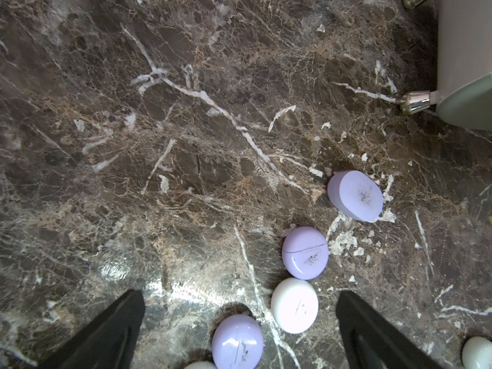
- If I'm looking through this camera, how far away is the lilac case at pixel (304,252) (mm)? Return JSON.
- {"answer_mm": 203}
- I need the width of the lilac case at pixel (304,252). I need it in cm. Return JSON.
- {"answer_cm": 4.8}
